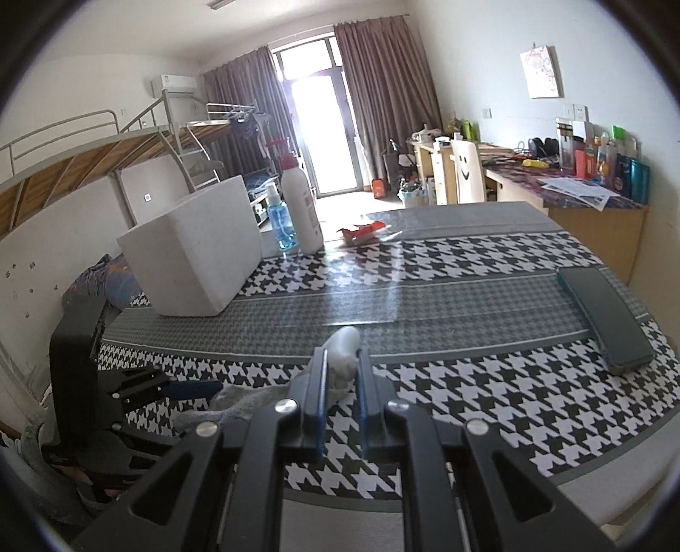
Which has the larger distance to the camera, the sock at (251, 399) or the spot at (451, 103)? The spot at (451, 103) sits farther back.
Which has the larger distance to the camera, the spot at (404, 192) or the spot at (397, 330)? The spot at (404, 192) sits farther back.
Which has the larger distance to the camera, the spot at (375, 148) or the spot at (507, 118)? The spot at (375, 148) sits farther back.
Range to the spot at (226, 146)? That's 335cm.
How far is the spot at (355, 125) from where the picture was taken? I'd estimate 312cm.
